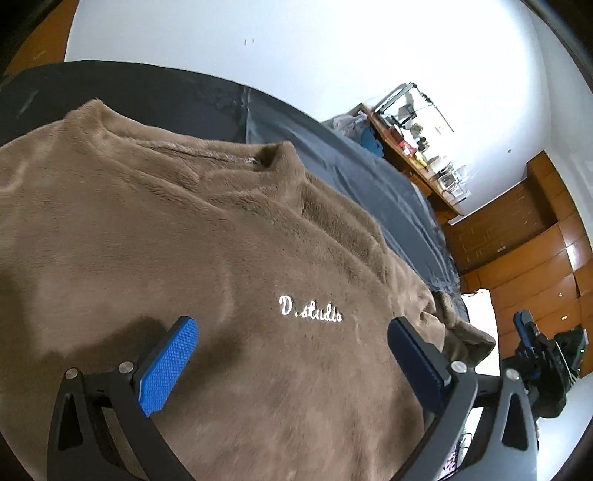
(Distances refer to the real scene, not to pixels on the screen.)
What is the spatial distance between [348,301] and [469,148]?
2.828 meters

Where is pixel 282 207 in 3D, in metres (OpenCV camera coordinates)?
(-0.009, -0.044, 0.216)

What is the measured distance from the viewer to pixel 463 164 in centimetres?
206.5

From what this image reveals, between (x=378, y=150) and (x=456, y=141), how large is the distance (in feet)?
4.203

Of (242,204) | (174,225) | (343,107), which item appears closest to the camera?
(174,225)

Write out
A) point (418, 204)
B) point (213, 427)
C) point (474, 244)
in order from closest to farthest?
point (213, 427)
point (418, 204)
point (474, 244)

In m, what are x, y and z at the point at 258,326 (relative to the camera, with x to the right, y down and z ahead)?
(-0.024, 0.052, 0.156)

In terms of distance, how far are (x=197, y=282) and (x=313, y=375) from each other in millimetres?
113

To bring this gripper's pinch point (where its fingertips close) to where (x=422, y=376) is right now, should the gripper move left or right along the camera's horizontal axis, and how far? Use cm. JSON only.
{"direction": "right", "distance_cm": 5.2}

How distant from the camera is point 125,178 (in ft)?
0.463

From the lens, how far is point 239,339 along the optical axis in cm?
14.4

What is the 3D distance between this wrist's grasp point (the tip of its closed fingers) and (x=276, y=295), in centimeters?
4.5

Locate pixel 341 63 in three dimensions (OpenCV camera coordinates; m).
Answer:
(0.327, -1.255, 1.078)

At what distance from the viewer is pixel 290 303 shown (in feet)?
0.585

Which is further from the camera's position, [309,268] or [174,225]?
[309,268]

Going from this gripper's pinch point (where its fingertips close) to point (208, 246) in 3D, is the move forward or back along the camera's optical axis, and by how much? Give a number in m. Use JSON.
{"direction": "forward", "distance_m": 0.029}

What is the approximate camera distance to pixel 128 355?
0.320 ft

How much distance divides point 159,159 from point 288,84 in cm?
148.7

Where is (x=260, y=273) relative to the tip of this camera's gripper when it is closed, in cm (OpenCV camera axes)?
(-2.4, -1.9, 4.4)

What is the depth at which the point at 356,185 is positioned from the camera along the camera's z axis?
36.8 centimetres

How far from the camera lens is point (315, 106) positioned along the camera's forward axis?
141.1 centimetres

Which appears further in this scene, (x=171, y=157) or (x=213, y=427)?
(x=171, y=157)

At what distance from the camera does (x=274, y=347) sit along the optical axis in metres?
0.155

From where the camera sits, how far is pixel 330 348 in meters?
0.182

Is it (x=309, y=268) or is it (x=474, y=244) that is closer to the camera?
(x=309, y=268)

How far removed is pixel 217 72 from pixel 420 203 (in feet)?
4.509

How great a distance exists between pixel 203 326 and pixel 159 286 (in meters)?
0.038
